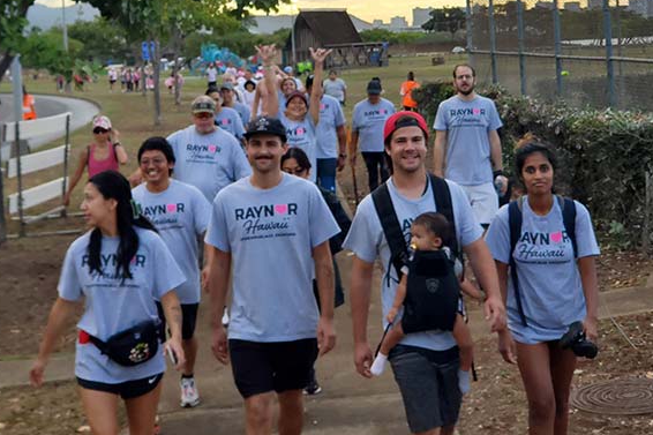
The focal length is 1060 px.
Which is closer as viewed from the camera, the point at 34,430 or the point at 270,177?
the point at 270,177

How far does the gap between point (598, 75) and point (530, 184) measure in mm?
8430

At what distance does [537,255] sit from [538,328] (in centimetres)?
35

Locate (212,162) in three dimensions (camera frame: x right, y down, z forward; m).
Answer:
(-0.89, -0.43, 8.35)

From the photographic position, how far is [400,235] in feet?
15.5

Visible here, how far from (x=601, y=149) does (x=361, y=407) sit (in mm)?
4562

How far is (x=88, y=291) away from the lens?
16.4 ft

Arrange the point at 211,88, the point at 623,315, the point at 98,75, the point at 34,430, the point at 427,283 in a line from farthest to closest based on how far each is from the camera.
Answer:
the point at 211,88
the point at 98,75
the point at 623,315
the point at 34,430
the point at 427,283

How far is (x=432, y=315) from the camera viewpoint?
459 cm

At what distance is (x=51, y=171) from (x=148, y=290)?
16636 millimetres

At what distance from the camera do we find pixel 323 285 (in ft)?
17.5

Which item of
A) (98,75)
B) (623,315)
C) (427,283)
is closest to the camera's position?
(427,283)

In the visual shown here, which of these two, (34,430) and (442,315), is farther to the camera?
(34,430)

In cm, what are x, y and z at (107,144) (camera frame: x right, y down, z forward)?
(-216, -72, 1053)

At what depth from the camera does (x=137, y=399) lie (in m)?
5.08

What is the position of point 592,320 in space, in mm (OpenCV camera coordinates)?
(1263, 488, 5050)

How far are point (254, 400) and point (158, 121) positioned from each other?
27626 millimetres

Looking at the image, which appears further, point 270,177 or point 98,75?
point 98,75

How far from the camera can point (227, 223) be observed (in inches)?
208

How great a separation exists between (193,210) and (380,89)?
22.2 feet

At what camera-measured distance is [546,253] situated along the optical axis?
5069mm

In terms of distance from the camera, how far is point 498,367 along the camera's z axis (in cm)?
740

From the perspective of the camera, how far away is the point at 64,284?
509cm
